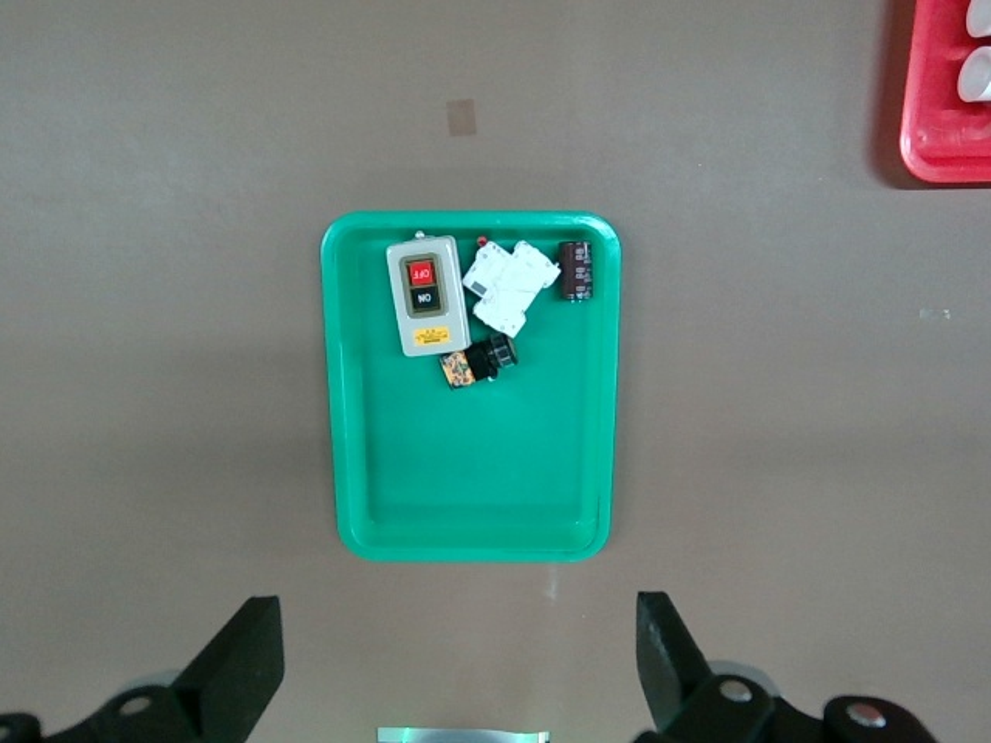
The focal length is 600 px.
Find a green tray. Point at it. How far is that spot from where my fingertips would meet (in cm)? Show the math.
Where the fingertips would meet: at (462, 605), depth ~ 16.4 cm
Green tray: at (486, 471), depth ~ 59.7 cm
Forward = object depth - fingertip depth = 59.7 - 16.4 = 43.3 cm
Right of the fingertips ~ -0.3 cm
Down from the fingertips ~ 3.0 cm
Distance = sqrt(forward**2 + right**2 + down**2) = sqrt(43.3**2 + (-0.3)**2 + 3.0**2) = 43.4 cm
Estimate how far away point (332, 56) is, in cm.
51.5
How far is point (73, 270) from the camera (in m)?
0.556
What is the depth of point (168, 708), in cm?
10.2
